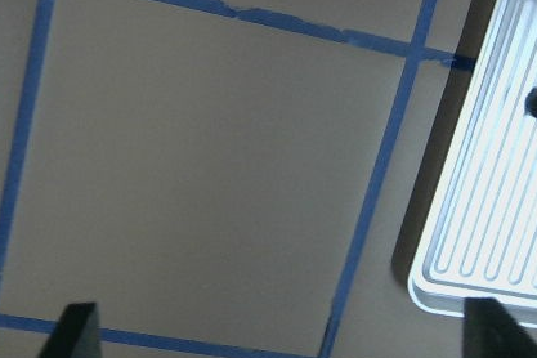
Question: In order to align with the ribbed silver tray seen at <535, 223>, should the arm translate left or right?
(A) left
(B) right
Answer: (B)

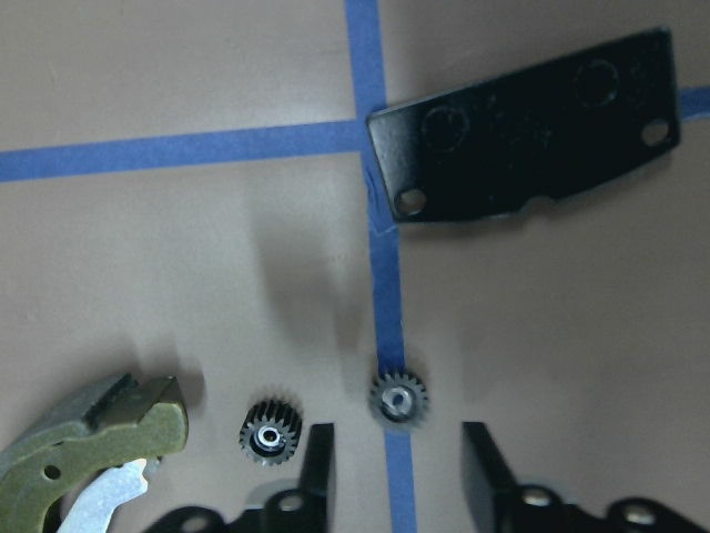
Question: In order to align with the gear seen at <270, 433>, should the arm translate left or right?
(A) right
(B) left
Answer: (B)

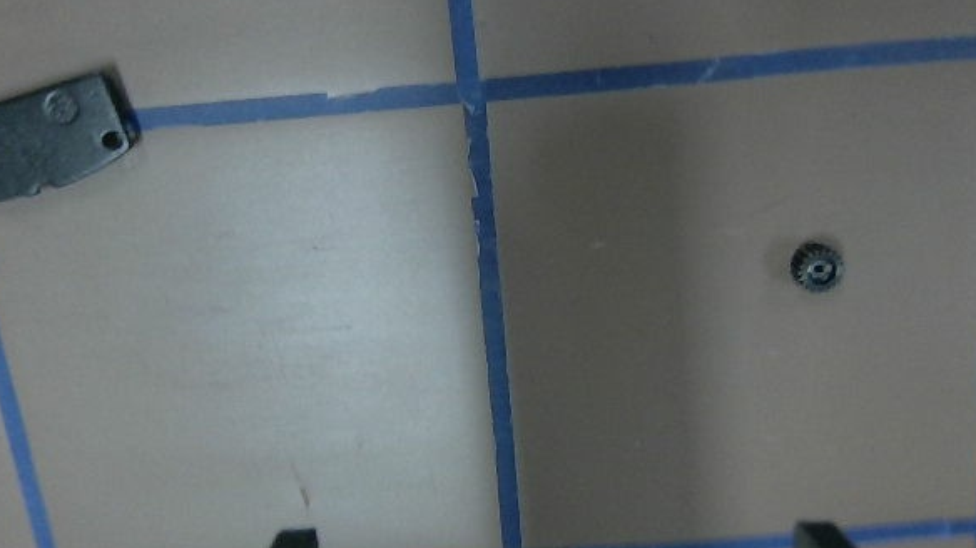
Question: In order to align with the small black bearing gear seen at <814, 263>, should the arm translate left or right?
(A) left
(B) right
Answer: (B)

